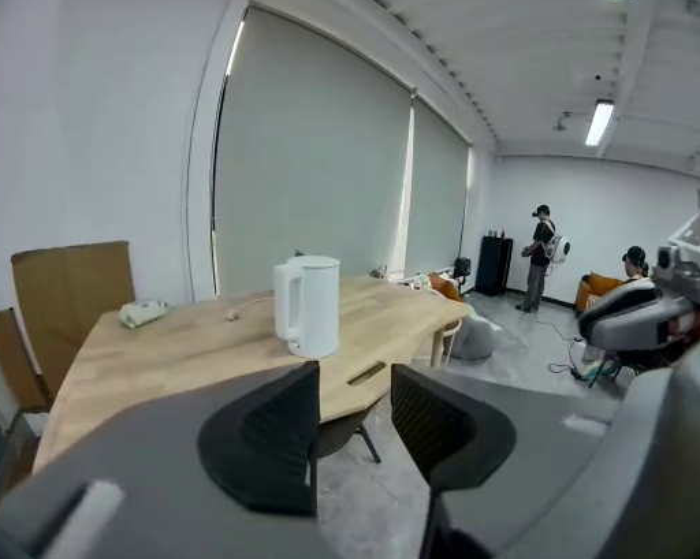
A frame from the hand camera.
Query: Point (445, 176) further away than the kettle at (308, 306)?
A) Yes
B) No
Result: A
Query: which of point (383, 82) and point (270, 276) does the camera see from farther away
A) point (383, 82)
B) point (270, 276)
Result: A
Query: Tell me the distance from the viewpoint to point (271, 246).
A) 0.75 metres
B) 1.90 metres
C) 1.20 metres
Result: C
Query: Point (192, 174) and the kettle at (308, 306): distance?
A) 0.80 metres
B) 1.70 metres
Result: A
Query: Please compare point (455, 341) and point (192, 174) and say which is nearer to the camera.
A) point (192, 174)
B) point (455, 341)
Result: A
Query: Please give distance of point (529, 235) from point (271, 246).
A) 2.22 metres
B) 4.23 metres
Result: B
